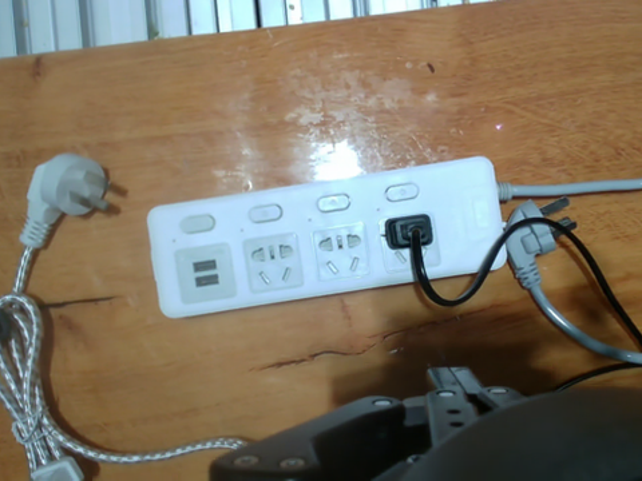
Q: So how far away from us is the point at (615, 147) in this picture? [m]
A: 0.385 m.
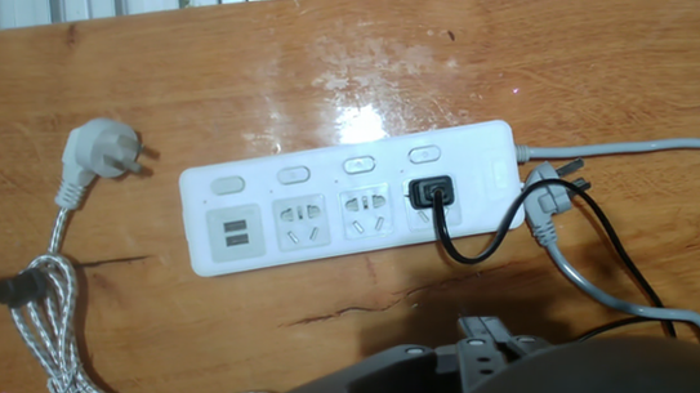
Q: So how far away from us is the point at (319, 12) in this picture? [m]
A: 0.402 m.
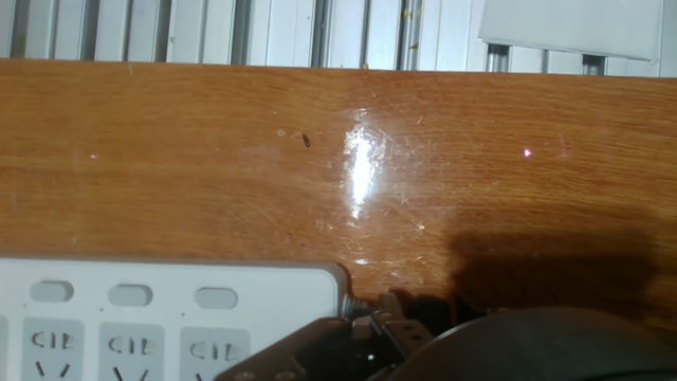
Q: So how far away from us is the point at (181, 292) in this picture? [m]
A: 0.225 m.
